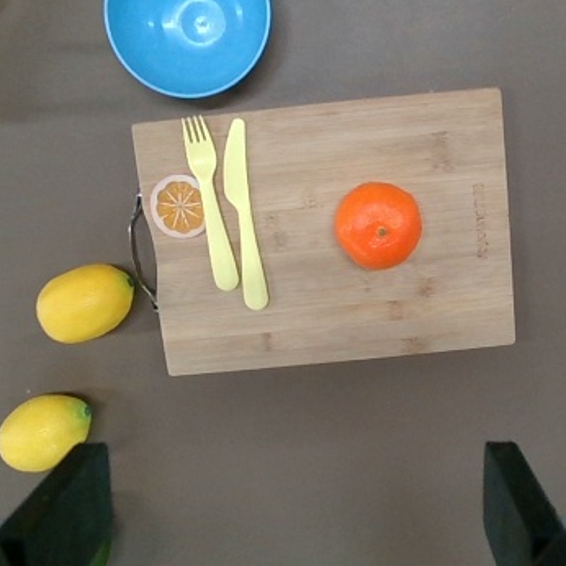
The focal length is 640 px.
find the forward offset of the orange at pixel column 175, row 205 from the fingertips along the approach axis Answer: 41.1 centimeters ahead.
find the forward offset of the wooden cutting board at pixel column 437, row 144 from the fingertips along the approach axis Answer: 41.3 centimeters ahead.
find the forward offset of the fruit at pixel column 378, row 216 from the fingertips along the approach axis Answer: 36.0 centimeters ahead.
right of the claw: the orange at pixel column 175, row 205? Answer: No
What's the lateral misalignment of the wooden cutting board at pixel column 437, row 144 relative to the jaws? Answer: Estimate: 9.8 centimeters to the right.
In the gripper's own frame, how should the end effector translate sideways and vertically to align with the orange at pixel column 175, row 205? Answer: The gripper should go 13.7 centimeters to the left and 3.6 centimeters up.
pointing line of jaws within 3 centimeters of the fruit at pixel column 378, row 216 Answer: No
